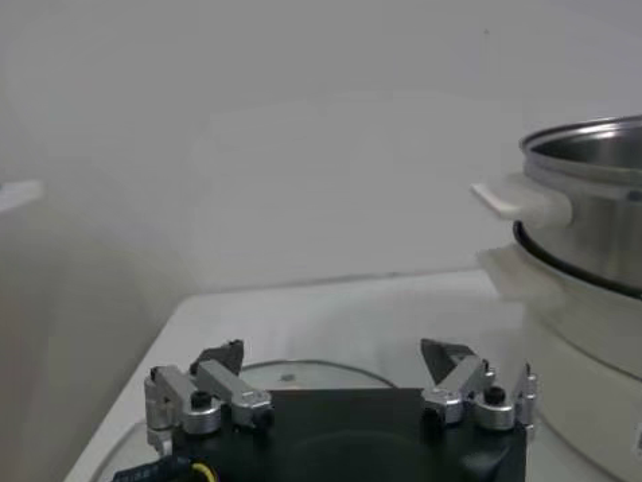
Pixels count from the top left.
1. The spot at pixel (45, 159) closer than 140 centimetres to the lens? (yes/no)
Yes.
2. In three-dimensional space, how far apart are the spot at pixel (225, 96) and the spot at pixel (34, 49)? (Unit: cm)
25.4
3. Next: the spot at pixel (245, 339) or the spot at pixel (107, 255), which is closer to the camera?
spot at pixel (245, 339)
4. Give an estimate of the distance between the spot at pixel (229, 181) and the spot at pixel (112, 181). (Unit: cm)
16.8
